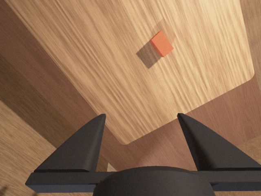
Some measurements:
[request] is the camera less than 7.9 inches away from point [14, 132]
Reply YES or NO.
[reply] NO.
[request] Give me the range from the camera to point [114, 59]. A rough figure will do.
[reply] 11 inches.
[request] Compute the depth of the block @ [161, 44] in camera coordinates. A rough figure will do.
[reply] 10 inches.
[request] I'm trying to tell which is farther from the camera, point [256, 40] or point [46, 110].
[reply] Point [256, 40].
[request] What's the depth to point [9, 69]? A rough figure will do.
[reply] 19 inches.
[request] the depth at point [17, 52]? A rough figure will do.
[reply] 11 inches.
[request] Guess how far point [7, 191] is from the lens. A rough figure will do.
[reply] 12 inches.
